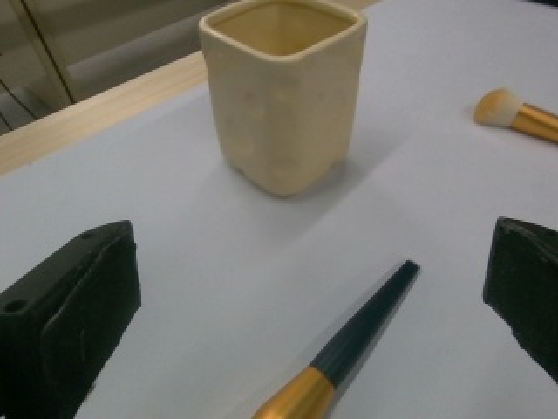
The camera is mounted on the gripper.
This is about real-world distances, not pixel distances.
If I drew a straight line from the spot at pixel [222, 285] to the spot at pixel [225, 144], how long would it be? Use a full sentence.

The segment joining the spot at pixel [222, 285] and the spot at pixel [225, 144] has a length of 10.5 cm.

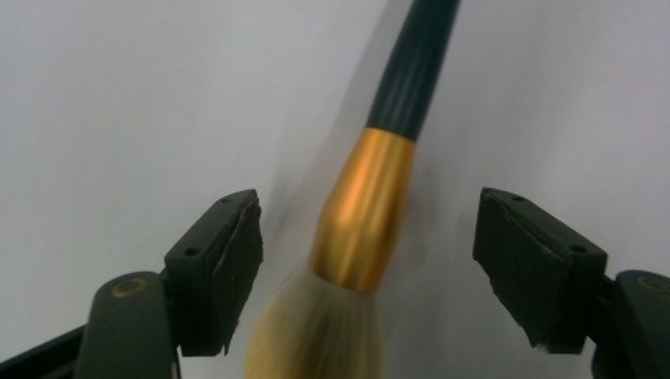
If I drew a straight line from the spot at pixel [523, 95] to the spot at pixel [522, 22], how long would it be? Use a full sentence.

The segment joining the spot at pixel [523, 95] and the spot at pixel [522, 22] has a length of 2.4 cm.

